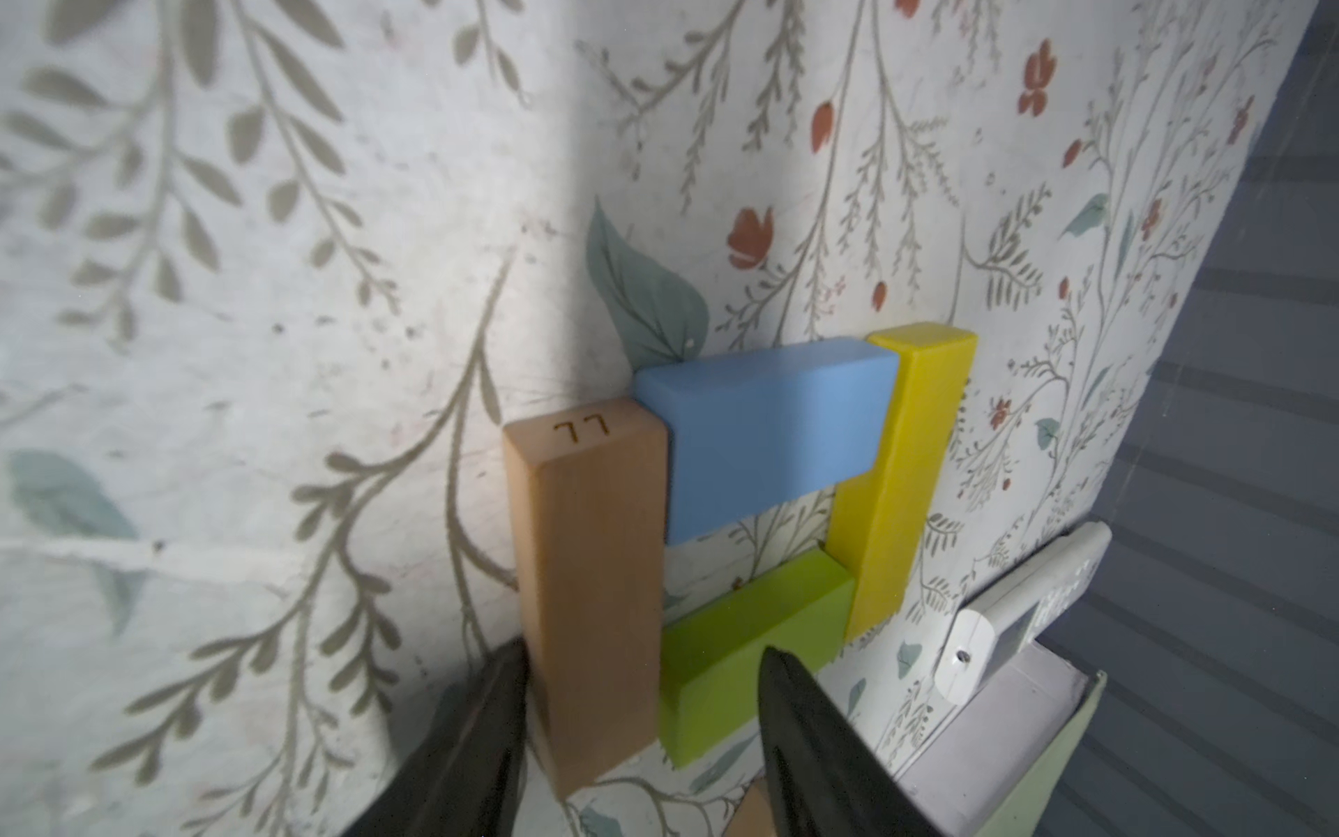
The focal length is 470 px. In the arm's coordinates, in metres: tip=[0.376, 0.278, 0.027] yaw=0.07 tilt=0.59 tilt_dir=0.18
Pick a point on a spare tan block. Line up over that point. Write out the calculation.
Spare tan block: pixel (587, 578)
Where the gripper would land: (649, 673)
Offset right in the image: about -0.012 m
Offset up in the image: about 0.028 m
Image right, in the arm's axes = (cos(yaw), sin(yaw)) = (cos(0.07), sin(0.07)) = (0.998, 0.070)
Image up, in the arm's axes = (-sin(yaw), cos(yaw)) = (-0.070, 0.998)
Move = offset right * image right + offset up * image up = -0.012 * (0.998, 0.070) + 0.028 * (-0.070, 0.998) = (-0.014, 0.027) m
New position = tip + move = (0.376, 0.278) + (-0.014, 0.027) = (0.362, 0.305) m
Length of the move = sqrt((-0.014)^2 + 0.027^2) = 0.030 m
Lined up already (within 0.02 m)? 0.030 >= 0.02, so no
